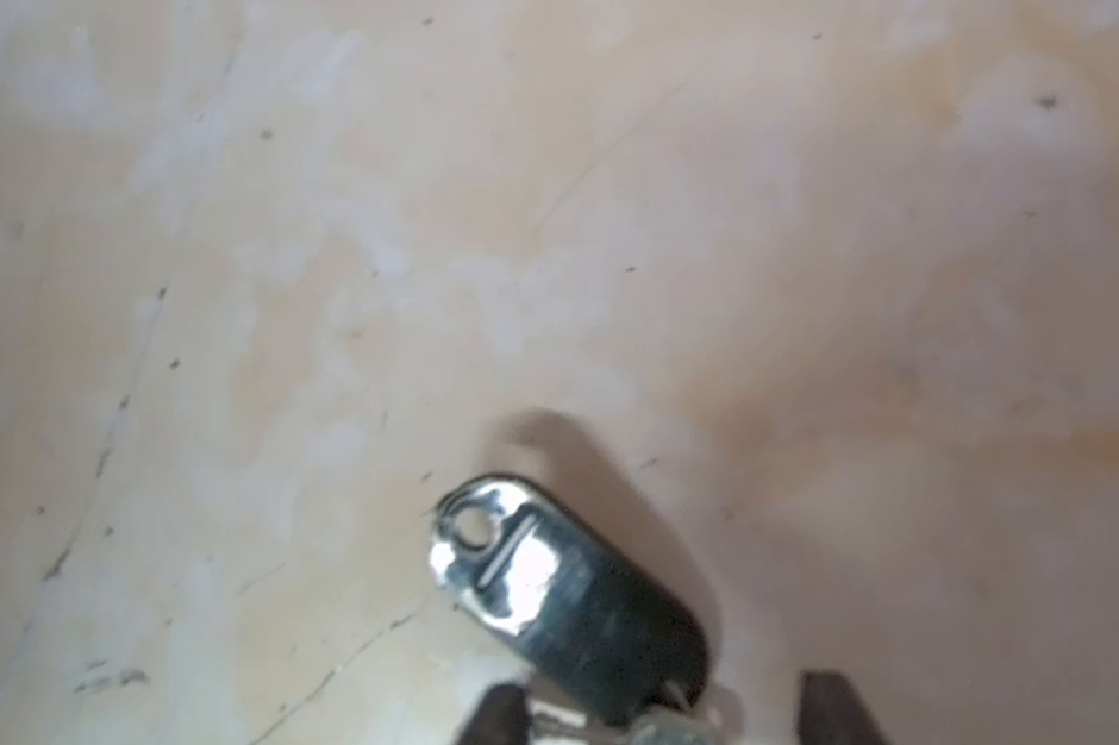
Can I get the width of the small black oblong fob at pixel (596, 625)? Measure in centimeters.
Approx. 2.1 centimeters.
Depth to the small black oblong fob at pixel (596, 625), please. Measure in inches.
Approx. 4.8 inches.
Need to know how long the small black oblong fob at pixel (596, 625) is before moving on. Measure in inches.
Approx. 1.9 inches.
